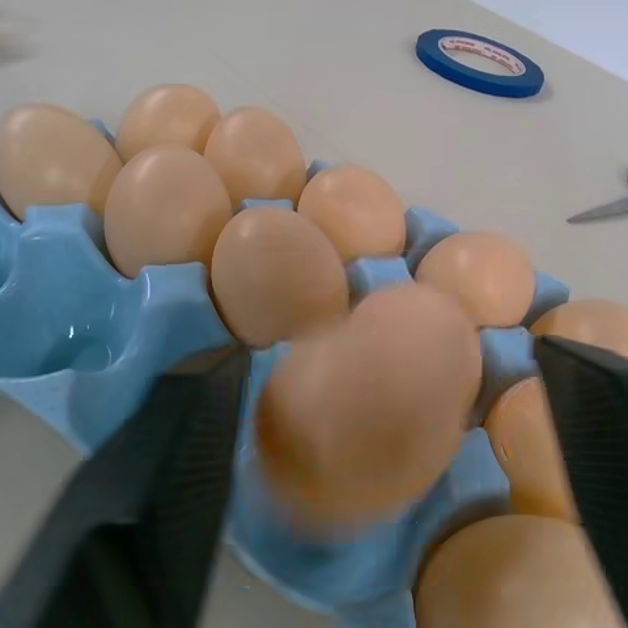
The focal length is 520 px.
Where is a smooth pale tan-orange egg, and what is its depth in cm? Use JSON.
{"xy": [168, 208], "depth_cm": 15.6}
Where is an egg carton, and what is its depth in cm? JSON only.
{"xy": [359, 581], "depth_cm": 11.3}
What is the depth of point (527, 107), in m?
0.41
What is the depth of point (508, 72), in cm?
44.0
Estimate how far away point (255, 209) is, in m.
0.15
